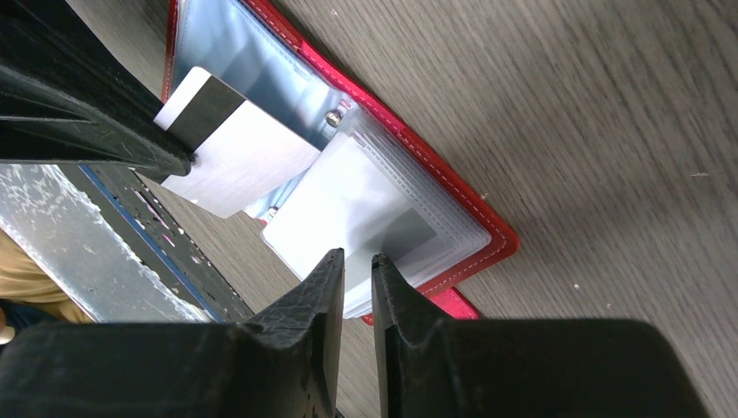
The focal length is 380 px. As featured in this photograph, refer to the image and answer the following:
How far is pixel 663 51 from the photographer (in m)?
0.084

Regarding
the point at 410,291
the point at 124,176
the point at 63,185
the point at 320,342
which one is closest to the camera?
the point at 320,342

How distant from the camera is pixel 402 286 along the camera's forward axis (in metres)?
0.105

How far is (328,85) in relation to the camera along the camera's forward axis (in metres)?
0.129

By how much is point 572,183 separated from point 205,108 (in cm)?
12.1

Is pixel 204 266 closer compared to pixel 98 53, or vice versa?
pixel 98 53

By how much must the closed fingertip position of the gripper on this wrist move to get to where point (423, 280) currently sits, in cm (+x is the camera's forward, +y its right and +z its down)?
(-0.5, 2.6, 0.8)

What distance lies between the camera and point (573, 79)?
3.76 inches

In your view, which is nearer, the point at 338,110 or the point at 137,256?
the point at 338,110

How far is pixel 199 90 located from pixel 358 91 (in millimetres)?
52

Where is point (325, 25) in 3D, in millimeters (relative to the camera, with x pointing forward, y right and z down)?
(122, -13, -61)

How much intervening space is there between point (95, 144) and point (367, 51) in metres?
0.113

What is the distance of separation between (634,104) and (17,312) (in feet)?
3.529

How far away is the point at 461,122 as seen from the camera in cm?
11.7

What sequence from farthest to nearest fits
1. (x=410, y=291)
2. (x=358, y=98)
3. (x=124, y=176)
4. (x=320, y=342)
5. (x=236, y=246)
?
1. (x=124, y=176)
2. (x=236, y=246)
3. (x=358, y=98)
4. (x=410, y=291)
5. (x=320, y=342)

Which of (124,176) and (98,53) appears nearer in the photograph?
(98,53)

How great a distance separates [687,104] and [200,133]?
0.485 ft

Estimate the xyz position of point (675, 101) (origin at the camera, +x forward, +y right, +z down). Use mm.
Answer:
(87, 73, -26)

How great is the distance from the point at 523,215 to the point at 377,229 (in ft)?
0.167

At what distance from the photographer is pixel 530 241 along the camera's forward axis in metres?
0.128

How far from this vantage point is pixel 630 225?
4.26 inches

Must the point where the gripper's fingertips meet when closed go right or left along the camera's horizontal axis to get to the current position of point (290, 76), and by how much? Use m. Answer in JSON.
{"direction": "left", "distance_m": 0.023}

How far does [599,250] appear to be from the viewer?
0.385ft

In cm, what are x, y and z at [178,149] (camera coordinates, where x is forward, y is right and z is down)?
(14.8, -7.4, -2.6)

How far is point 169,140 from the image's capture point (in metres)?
0.145

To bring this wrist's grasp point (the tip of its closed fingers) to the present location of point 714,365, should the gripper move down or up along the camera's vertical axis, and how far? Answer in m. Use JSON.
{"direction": "down", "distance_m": 0.030}

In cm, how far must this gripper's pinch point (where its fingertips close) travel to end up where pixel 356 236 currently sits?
0.9
